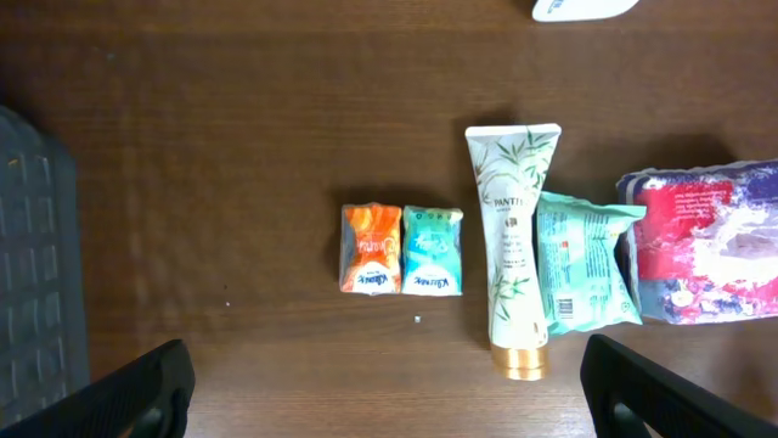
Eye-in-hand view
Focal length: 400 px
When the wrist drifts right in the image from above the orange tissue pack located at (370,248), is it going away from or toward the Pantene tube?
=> toward
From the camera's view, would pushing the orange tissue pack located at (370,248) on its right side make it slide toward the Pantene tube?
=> no
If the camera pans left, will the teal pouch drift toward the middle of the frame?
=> no
